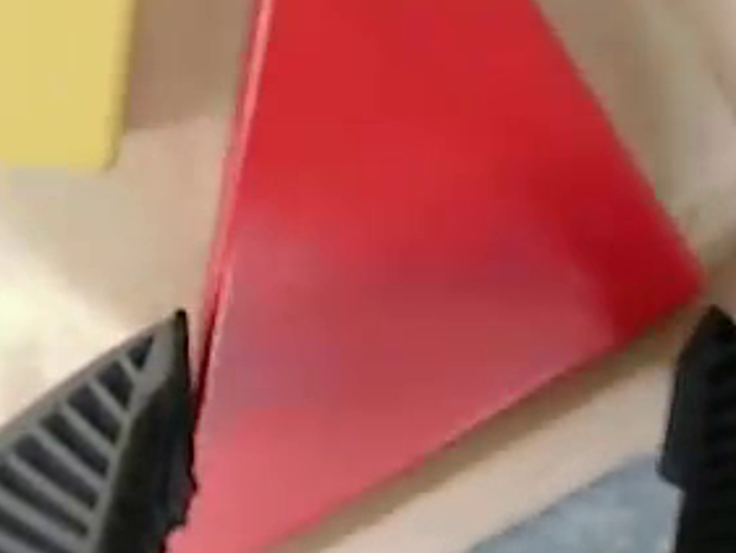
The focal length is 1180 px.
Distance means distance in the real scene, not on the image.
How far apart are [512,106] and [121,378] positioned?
0.147ft

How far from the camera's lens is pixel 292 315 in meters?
0.121

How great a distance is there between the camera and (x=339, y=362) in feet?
0.408

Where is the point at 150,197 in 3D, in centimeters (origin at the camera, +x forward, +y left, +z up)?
(11.5, 2.1, 0.8)

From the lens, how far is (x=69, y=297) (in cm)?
11.9

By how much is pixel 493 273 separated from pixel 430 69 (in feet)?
0.077

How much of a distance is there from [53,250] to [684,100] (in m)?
0.063

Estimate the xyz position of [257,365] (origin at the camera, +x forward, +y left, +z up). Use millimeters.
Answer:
(124, 12, -9)

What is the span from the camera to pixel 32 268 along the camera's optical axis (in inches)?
4.61

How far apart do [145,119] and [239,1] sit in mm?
15

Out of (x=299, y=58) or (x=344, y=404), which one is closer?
(x=299, y=58)

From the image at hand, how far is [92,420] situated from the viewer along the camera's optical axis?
0.353ft

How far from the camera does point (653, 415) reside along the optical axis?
12.5cm

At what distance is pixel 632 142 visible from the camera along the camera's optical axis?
115mm

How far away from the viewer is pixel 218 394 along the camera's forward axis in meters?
0.126

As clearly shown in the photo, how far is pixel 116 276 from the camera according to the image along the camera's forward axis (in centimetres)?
11.8

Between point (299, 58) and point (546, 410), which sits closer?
point (299, 58)

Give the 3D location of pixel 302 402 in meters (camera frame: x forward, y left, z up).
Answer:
(0.127, 0.007, -0.013)

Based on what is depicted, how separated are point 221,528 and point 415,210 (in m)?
0.045

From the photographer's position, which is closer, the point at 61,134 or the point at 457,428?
the point at 61,134
